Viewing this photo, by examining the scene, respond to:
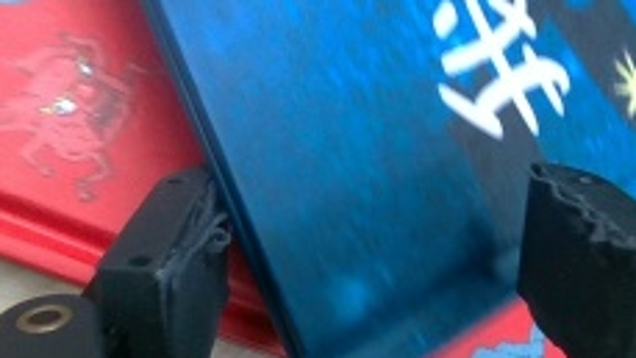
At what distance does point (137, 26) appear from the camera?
112mm

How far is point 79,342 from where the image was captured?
2.43 inches

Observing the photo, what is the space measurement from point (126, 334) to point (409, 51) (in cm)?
6.6

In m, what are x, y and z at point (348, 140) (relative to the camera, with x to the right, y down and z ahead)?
(0.005, -0.006, 0.097)

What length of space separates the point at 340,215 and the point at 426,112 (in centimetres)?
2.5

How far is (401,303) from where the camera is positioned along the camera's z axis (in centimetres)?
9.5

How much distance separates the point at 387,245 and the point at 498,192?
0.026 metres

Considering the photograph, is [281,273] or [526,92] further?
[526,92]

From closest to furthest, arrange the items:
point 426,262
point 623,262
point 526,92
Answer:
point 623,262
point 426,262
point 526,92

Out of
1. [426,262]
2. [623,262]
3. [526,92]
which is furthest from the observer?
[526,92]

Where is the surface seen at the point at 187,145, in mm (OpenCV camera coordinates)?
(-24, -6, 112)

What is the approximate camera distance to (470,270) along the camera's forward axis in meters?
0.102

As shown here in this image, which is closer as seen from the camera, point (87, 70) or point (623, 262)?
point (623, 262)

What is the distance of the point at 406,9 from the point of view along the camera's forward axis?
10.7cm

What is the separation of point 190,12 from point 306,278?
43mm

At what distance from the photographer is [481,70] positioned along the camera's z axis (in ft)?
0.378

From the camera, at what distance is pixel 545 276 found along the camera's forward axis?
0.297 ft

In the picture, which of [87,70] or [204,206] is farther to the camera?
[87,70]

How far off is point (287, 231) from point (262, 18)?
0.033 metres

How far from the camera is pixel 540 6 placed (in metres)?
0.131

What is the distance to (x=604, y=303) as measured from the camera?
3.00 inches

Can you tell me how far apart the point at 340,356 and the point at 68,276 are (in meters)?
0.047

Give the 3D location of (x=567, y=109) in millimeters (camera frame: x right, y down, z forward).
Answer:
(53, -15, 128)
